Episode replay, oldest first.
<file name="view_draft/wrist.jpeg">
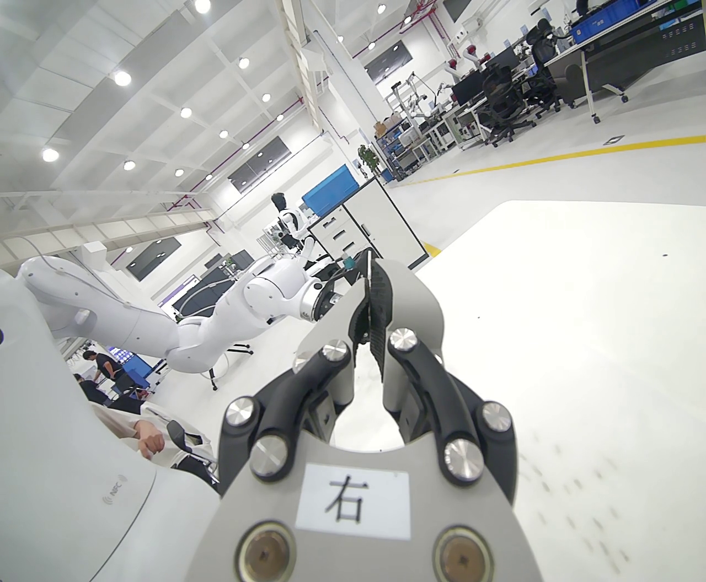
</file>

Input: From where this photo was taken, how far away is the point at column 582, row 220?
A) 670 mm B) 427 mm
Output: B
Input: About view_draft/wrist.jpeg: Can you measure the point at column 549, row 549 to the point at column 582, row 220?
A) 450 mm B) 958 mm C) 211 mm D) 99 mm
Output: A
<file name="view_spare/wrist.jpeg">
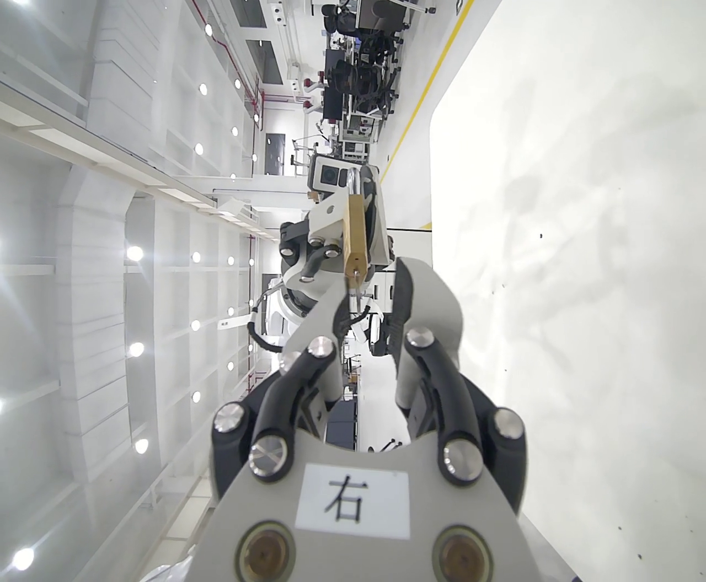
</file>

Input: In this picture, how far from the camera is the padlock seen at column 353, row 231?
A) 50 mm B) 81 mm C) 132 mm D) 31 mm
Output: C
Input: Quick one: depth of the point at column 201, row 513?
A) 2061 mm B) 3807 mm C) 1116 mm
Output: B
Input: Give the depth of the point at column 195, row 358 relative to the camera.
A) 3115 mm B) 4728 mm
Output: B
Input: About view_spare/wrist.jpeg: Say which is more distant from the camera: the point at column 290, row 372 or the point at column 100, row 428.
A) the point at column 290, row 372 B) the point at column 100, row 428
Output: B
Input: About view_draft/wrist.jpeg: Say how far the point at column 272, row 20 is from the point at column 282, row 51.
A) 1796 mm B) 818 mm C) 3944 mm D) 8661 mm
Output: B
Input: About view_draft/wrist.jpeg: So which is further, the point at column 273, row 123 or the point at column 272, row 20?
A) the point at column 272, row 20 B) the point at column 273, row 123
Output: B
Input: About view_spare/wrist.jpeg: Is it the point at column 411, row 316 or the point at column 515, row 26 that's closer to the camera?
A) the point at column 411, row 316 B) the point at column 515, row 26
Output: A
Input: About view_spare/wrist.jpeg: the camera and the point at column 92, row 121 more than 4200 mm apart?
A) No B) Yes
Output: A
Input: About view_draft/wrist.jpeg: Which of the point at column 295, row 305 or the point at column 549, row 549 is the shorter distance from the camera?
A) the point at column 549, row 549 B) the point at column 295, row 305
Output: A
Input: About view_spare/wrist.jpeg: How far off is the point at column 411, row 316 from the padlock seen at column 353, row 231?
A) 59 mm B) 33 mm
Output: A
